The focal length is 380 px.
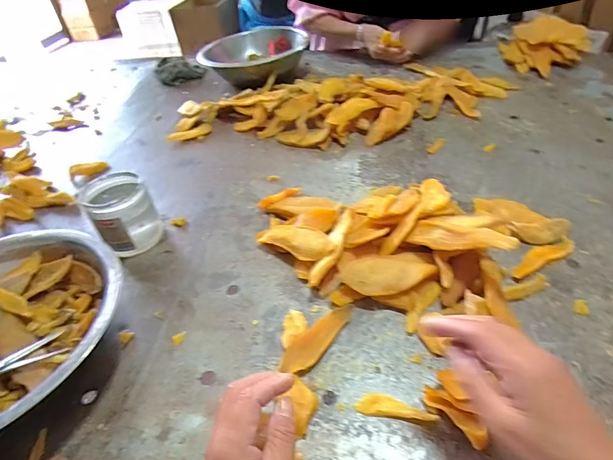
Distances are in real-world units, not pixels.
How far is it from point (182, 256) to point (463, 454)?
402 millimetres

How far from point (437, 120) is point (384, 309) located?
0.506 metres

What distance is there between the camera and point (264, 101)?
0.831 meters

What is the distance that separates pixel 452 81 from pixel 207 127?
560mm

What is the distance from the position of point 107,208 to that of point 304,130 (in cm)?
41.0

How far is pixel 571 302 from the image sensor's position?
1.410 ft

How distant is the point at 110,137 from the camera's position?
85.0 centimetres

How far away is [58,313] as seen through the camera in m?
0.439

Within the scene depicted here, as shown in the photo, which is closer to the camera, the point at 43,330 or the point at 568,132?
the point at 43,330

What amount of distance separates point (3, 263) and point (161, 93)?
2.294 ft

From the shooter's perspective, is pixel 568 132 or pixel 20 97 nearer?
pixel 568 132

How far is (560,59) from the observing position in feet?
3.094

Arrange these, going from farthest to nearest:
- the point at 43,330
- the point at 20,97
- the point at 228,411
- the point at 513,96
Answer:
the point at 20,97 → the point at 513,96 → the point at 43,330 → the point at 228,411

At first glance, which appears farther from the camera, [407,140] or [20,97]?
[20,97]

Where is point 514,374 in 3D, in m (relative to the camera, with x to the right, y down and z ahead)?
(0.129, 0.090, 0.239)

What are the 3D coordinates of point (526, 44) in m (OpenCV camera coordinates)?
(0.563, -0.475, 0.983)

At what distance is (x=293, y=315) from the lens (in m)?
0.444

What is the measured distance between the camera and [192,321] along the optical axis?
0.451 m

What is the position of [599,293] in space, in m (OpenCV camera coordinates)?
(0.335, 0.072, 0.440)

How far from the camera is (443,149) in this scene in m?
0.701

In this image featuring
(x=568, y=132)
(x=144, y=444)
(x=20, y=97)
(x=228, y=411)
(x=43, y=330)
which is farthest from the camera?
(x=20, y=97)

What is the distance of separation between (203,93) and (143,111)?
0.164 m

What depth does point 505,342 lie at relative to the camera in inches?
9.82
